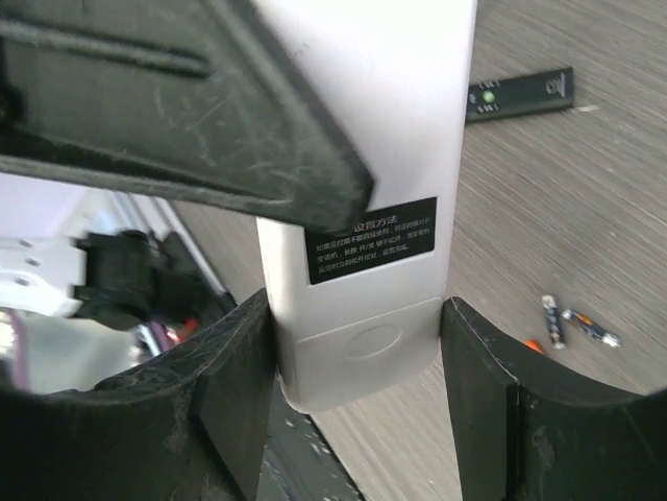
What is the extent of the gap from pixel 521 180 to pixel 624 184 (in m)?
0.080

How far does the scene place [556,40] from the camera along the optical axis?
39.7 cm

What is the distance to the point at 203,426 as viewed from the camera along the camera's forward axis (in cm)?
7.9

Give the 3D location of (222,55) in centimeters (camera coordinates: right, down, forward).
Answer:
(-1.9, -3.3, 7.8)

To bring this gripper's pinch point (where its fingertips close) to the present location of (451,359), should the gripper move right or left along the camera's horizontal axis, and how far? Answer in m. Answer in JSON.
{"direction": "right", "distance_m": 0.024}

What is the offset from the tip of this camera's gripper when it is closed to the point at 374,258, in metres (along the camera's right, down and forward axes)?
(0.001, -0.015, -0.035)

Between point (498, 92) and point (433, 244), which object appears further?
point (498, 92)

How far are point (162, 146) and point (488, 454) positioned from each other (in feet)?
0.285

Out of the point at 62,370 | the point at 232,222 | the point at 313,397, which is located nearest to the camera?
the point at 313,397

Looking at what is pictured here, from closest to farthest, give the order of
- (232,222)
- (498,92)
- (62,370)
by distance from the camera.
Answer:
(498,92), (232,222), (62,370)

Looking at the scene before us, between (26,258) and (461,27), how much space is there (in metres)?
0.421

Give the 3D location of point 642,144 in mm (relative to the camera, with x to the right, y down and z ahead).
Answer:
(247, -85, 339)

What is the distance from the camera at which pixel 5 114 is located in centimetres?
9.1

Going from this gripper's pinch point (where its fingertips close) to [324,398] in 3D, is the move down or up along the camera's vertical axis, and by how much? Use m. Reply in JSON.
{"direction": "down", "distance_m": 0.027}

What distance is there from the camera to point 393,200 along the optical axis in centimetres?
10.8

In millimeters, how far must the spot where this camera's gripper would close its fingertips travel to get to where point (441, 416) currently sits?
269

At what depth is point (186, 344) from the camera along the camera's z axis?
100 millimetres

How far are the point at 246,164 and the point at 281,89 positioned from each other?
0.015 m

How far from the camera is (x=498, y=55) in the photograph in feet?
1.389

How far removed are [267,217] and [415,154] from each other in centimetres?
4.0

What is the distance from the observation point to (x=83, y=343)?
2.131 feet

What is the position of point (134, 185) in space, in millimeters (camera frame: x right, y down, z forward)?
(-36, -12, 85)

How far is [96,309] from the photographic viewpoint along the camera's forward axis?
0.429 metres

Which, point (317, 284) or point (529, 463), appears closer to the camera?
point (529, 463)

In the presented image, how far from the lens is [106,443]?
0.054 metres

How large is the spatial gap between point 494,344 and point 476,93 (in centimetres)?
37.0

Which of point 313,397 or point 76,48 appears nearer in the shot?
point 76,48
